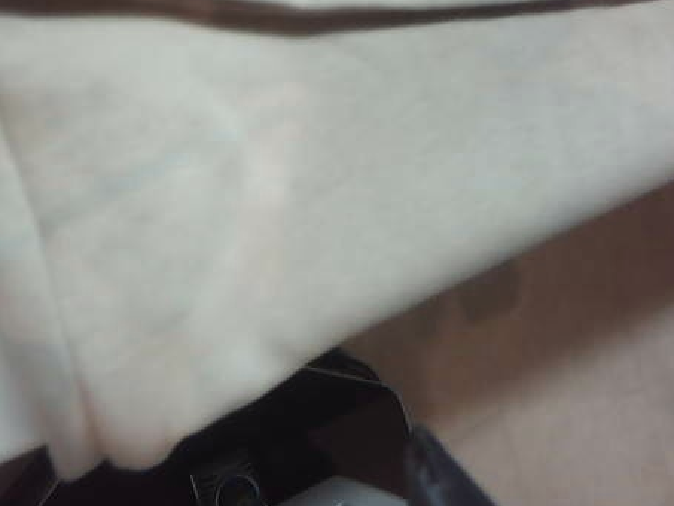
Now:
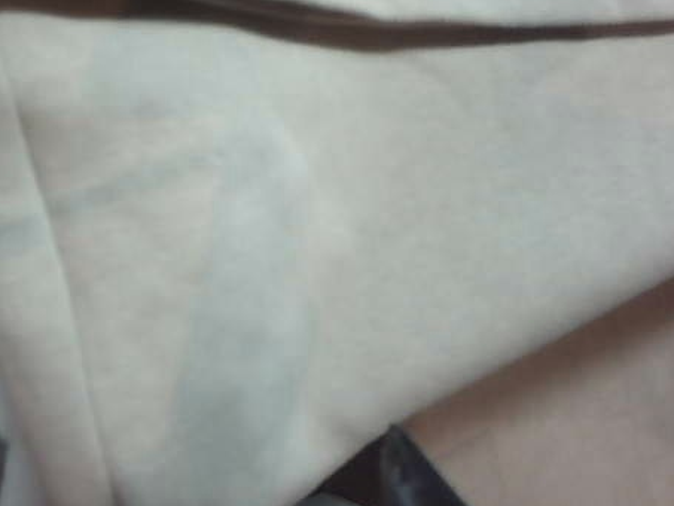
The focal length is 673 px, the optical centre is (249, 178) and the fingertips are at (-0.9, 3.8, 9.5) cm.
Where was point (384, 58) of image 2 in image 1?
[309, 41]
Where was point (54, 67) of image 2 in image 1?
[18, 57]
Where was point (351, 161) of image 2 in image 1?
[283, 128]
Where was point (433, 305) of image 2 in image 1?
[361, 247]
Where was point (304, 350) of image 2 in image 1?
[245, 285]
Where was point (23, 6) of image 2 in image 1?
out of view
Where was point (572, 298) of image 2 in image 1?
[486, 238]
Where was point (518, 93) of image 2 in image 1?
[434, 67]
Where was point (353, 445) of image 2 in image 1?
[293, 362]
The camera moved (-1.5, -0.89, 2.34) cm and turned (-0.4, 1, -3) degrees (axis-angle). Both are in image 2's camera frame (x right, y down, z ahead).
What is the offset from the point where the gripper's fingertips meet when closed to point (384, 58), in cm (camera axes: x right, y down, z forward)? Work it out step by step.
Same point in image 1: (309, 41)
Lens distortion: small
Corrected for the turn = (309, 41) rotated by (0.4, -1, 3) degrees = (304, 39)
Shift in x = 304 - 384 = -80 px
Pixels from centre = 304 - 249 = 55 px
Depth = (focal length * move right - pixels from centre * move ahead) / shift = (673 * (-1.5) - 55 * 2.34) / (-80) = (-1009.5 - 128.7) / (-80) = -1138.2 / (-80) = 14.2 cm
Right of the camera = (x - centre x) * depth / focal length = (384 - 249) * 14.2 / 673 = 2.8 cm
Down from the camera = (y - centre y) * depth / focal length = (58 - 178) * 14.2 / 673 = -2.5 cm
From the fingertips = (right, down, depth) - fingertips = (2.8, -2.5, 14.2) - (-0.9, 3.8, 9.5) = (3.7, -6.3, 4.7) cm
Would closing now pinch that exact spot? no
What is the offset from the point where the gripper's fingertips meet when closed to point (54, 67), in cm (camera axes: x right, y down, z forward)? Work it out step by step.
Same point in image 1: (18, 57)
Lens distortion: small
Corrected for the turn = (18, 57) rotated by (0.4, -1, 3) degrees = (11, 39)
Shift in x = 11 - 54 = -43 px
Pixels from centre = 11 - 249 = -238 px
Depth = (focal length * move right - pixels from centre * move ahead) / shift = (673 * (-1.5) - (-238) * 2.34) / (-43) = (-1009.5 - (-556.92)) / (-43) = -452.58 / (-43) = 10.5 cm
Right of the camera = (x - centre x) * depth / focal length = (54 - 249) * 10.5 / 673 = -3.0 cm
Down from the camera = (y - centre y) * depth / focal length = (67 - 178) * 10.5 / 673 = -1.7 cm
From the fingertips = (right, down, depth) - fingertips = (-3.0, -1.7, 10.5) - (-0.9, 3.8, 9.5) = (-2.1, -5.5, 1.0) cm
Would closing now pinch that exact spot? no
